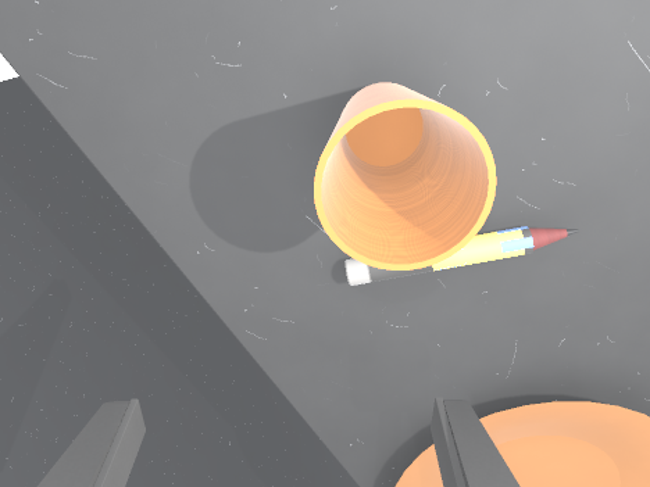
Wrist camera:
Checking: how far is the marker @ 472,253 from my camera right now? Approx. 31.1 cm
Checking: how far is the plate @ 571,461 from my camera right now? Approx. 40.9 cm
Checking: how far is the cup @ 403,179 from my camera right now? Approx. 28.1 cm
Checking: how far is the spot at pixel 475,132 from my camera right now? Approx. 19.0 cm
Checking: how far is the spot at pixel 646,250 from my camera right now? Approx. 32.6 cm
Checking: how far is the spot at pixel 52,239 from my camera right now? Approx. 73.9 cm
